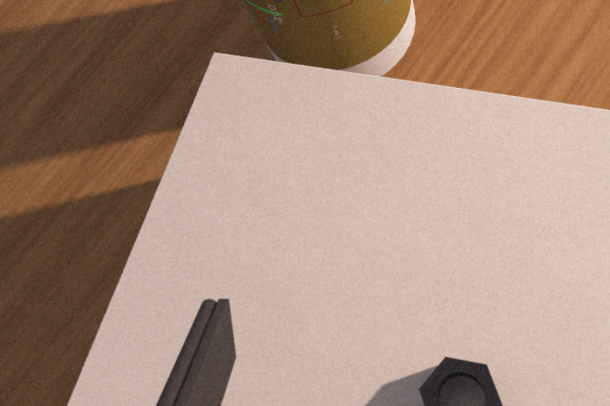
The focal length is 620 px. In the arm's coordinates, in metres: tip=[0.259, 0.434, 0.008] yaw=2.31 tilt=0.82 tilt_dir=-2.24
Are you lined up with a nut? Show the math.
Nut: at (450, 373)
Where the gripper would land, going straight down: (445, 355)
Offset right in the image ≈ 0.002 m
Offset up in the image ≈ -0.006 m
Image right, in the arm's axes = (cos(yaw), sin(yaw)) = (cos(2.31), sin(2.31)) = (-0.674, 0.739)
Image up, in the arm's axes = (-sin(yaw), cos(yaw)) = (-0.739, -0.674)
Move = offset right × image right + offset up × image up = 0.002 × (-0.674, 0.739) + (-0.006) × (-0.739, -0.674) = (0.003, 0.006) m
New position = tip + move = (0.259, 0.434) + (0.003, 0.006) = (0.262, 0.440) m
Distance to move = √(0.003² + 0.006²) = 0.007 m
Lined up (within 0.02 m)? 0.007 < 0.02, so yes
